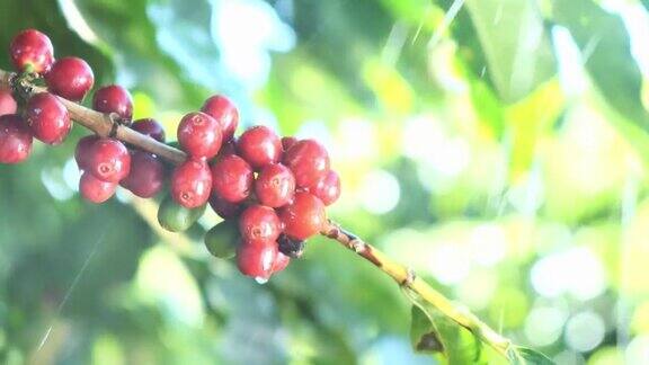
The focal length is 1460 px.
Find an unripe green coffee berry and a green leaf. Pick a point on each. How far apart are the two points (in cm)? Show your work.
Unripe green coffee berry: at (177, 215), depth ~ 43.8 cm
Green leaf: at (424, 334), depth ~ 48.1 cm
Difference in the image plane ~ 8.7 cm
Depth difference = 48.1 - 43.8 = 4.3 cm
Straight-line distance = sqrt(difference in the image plane**2 + depth difference**2) = sqrt(8.7**2 + 4.3**2) = 9.7 cm
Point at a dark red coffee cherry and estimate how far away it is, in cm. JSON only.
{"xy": [47, 118], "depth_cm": 41.4}
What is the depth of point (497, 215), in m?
0.498
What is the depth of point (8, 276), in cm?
47.4
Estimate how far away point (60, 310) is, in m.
0.473
